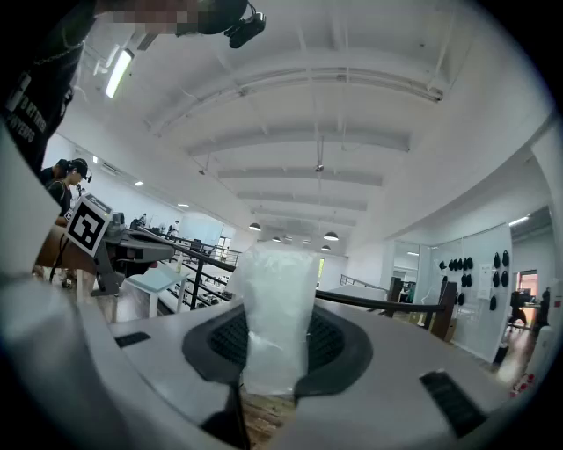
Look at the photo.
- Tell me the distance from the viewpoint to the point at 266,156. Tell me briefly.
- Around 11.0 ft.
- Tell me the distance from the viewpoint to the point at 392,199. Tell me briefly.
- Around 8.0 ft.
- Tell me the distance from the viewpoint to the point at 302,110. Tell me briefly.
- Around 6.1 ft.
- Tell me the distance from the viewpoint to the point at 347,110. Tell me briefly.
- Around 5.3 ft.
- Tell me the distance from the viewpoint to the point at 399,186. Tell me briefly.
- Around 7.0 ft.
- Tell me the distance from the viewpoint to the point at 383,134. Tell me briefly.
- Around 5.9 ft.
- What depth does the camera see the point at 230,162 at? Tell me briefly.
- About 12.6 ft from the camera.
